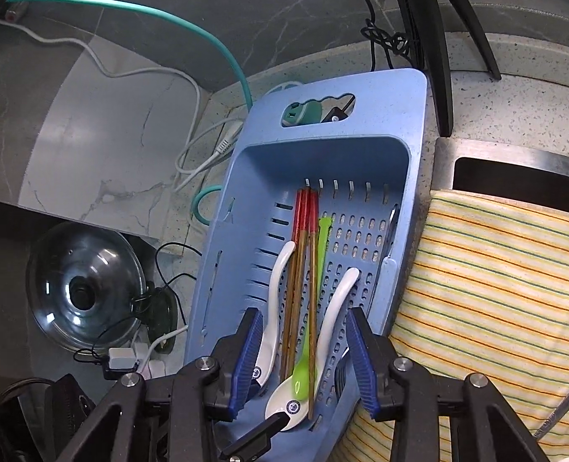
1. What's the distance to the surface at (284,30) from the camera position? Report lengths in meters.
It's roughly 0.248 m from the lens.
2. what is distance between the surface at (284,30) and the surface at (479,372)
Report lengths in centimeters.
Estimated: 38.6 cm.
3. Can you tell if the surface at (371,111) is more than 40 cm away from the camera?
No
